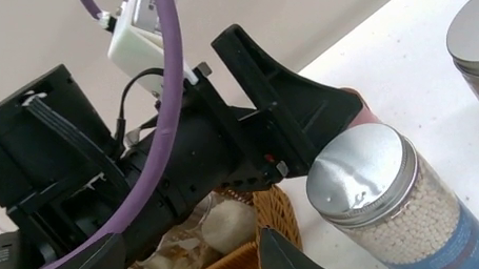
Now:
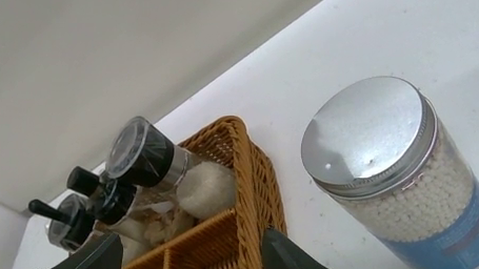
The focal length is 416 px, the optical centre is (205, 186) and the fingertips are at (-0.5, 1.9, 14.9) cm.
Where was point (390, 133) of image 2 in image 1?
[377, 170]
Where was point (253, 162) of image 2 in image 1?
[271, 199]
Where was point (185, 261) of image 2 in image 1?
out of view
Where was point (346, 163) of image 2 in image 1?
[343, 196]
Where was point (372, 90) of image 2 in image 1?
[362, 135]
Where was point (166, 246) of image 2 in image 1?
out of view
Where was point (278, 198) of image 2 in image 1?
[296, 231]
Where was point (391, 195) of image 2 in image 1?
[383, 222]
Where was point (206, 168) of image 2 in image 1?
[229, 206]
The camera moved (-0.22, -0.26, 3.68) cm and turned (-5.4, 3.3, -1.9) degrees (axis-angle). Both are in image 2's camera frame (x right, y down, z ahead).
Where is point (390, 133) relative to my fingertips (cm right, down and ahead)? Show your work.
Match in image 1: (377, 170)
Lens distortion: small
Corrected for the turn = (377, 170) rotated by (5.4, -3.3, 1.9) degrees = (352, 137)
Parallax in x = 352 - 390 = -38 px
Pixels from centre = 352 - 205 = 147 px
Depth = (focal length · move right - pixels from centre · move ahead) / parallax = (416 · (-0.22) - 147 · 3.68) / (-38) = (-91.52 - 540.96) / (-38) = -632.48 / (-38) = 16.6 cm
Right of the camera = (x - centre x) · depth / focal length = (390 - 205) · 16.6 / 416 = 7.4 cm
Down from the camera = (y - centre y) · depth / focal length = (133 - 186) · 16.6 / 416 = -2.1 cm
From the fingertips = (right, down, depth) - fingertips = (7.4, -2.1, 16.6) - (-0.5, 1.9, 14.9) = (7.9, -4.0, 1.7) cm
Is that point where the fingertips would close? no
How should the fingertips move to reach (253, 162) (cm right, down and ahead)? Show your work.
Match in image 1: (271, 199)
Lens distortion: small
Corrected for the turn = (271, 199) rotated by (5.4, -3.3, 1.9) degrees = (247, 162)
Parallax in x = 247 - 253 = -6 px, too small to triangulate
Estimated depth ≈ 38.9 cm
Right of the camera = (x - centre x) · depth / focal length = (253 - 205) · 38.9 / 416 = 4.5 cm
Down from the camera = (y - centre y) · depth / focal length = (162 - 186) · 38.9 / 416 = -2.2 cm
From the fingertips = (right, down, depth) - fingertips = (4.5, -2.2, 38.9) - (-0.5, 1.9, 14.9) = (5.0, -4.1, 24.0) cm
Is that point where the fingertips would close? no
